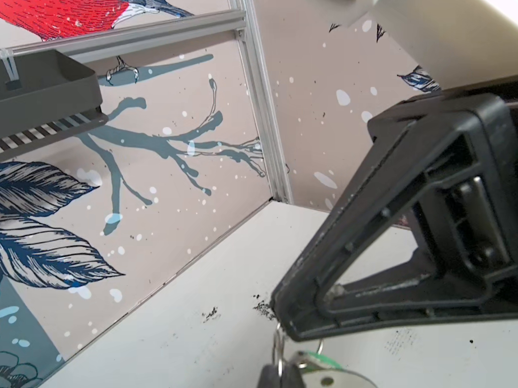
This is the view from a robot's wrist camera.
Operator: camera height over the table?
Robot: 385 millimeters
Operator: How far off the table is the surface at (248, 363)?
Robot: 0 millimeters
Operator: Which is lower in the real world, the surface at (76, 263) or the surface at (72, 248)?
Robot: the surface at (76, 263)
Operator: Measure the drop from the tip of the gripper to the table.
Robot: 301 millimeters
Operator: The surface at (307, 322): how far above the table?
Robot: 300 millimeters
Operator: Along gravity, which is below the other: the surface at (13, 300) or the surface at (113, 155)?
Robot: the surface at (13, 300)
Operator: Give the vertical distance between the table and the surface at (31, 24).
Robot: 450 millimeters
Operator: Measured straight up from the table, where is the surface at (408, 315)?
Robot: 295 millimeters
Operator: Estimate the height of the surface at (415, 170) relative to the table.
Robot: 341 millimeters
